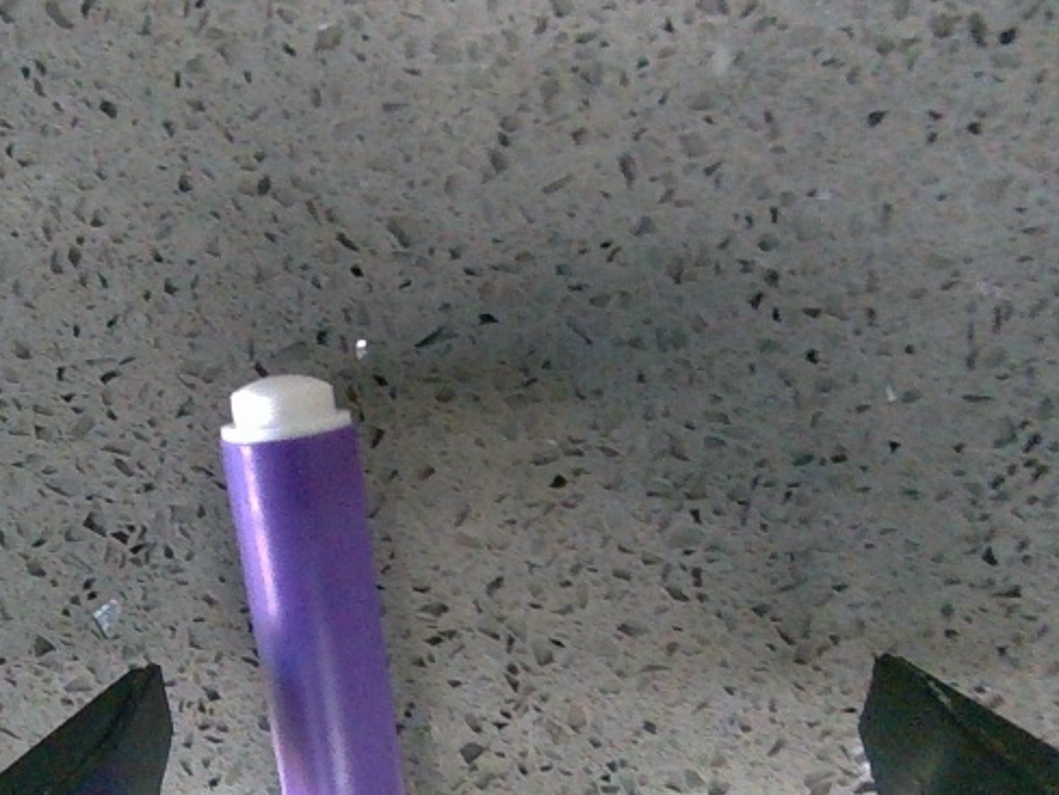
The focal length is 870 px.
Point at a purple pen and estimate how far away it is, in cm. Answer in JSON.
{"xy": [289, 447], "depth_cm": 9.5}
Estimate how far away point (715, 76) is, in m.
0.098
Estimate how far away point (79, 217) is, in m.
0.104
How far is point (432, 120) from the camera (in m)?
0.100
